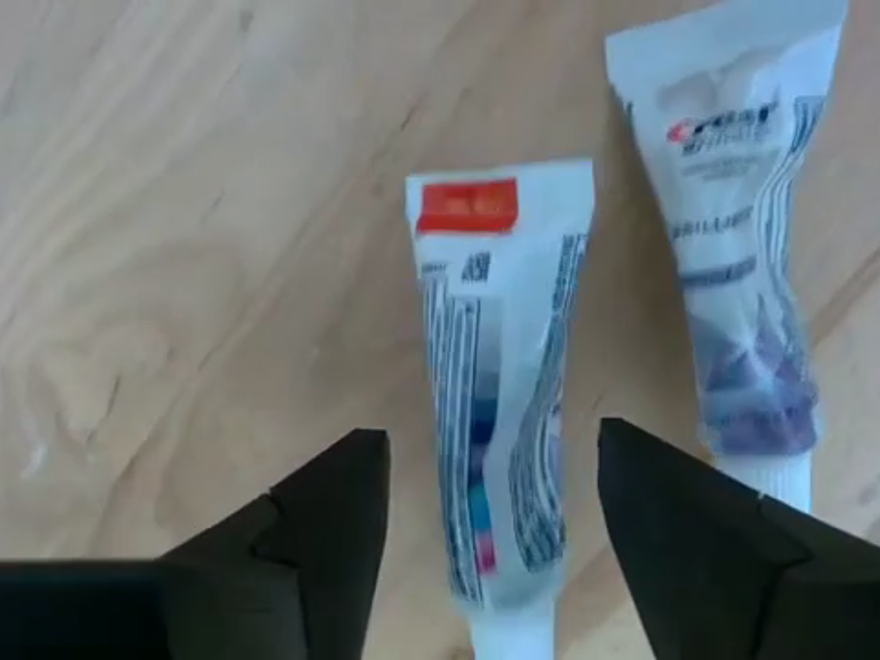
Query: If the image were mirrored left-to-right, which side would the white cap seen at (774, 475) be on relative to the tube seen at (501, 473), right or left?
(A) left (B) right
Result: A
Query: For a person standing opposite the camera and facing it, which side of the tube seen at (501, 473) is the white cap seen at (774, 475) on from their point of view, left or right?
(A) right (B) left
Result: B
